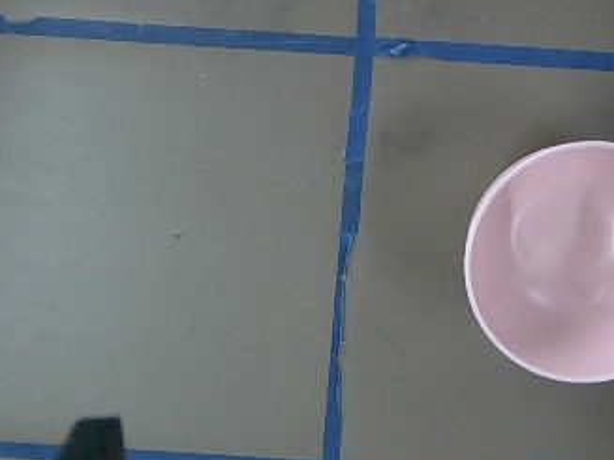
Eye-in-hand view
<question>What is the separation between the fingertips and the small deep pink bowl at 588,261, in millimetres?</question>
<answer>about 338 millimetres</answer>
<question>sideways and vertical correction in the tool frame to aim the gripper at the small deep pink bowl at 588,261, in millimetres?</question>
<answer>right: 131 millimetres; down: 51 millimetres</answer>
